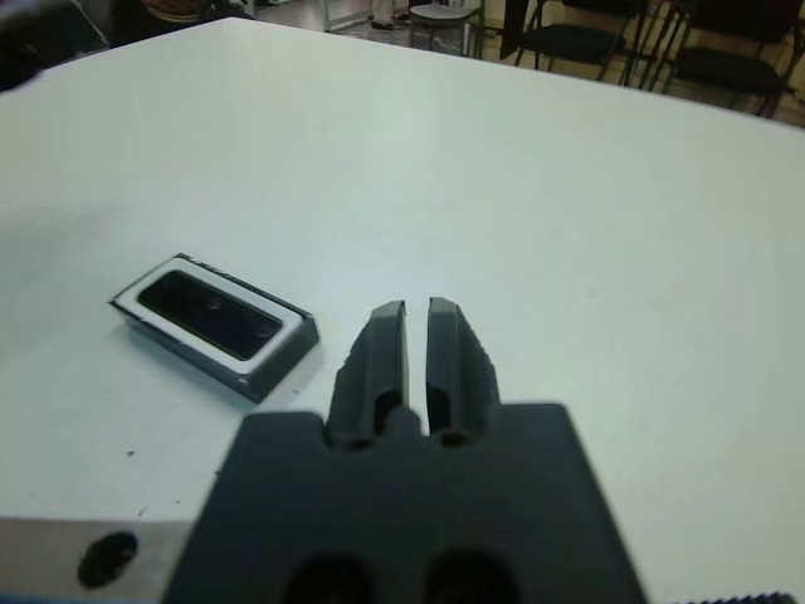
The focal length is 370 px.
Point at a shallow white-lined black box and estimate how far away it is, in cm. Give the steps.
Pixel: (242, 334)
Endpoints: (190, 361), (238, 280)
Apparent span = sqrt((238 - 190)**2 + (361 - 280)**2) = 94 px
True span ~ 5.2 cm
Depth = focal length * true span / apparent span = 370 * 5.2 / 94 = 20.5 cm
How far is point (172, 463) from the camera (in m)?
0.17
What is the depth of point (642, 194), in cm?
32.6
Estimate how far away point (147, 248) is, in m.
0.27
